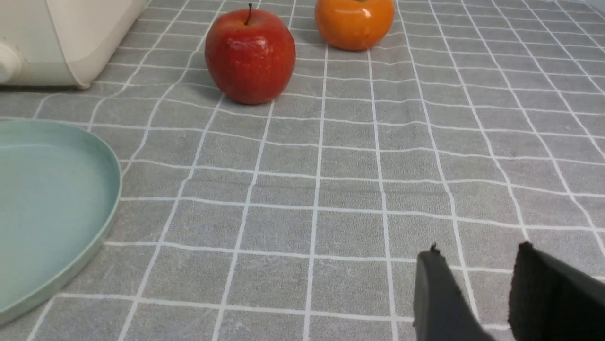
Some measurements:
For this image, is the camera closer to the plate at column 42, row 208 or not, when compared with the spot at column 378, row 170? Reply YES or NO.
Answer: YES.
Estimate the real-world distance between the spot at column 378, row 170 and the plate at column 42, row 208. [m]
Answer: 0.24 m or so.
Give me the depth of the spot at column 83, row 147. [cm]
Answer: It's 33 cm away.
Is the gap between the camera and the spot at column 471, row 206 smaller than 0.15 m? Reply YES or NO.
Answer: NO.
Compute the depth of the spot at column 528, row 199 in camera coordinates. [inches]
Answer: Roughly 12 in.
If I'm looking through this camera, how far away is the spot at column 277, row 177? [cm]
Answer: About 32 cm.
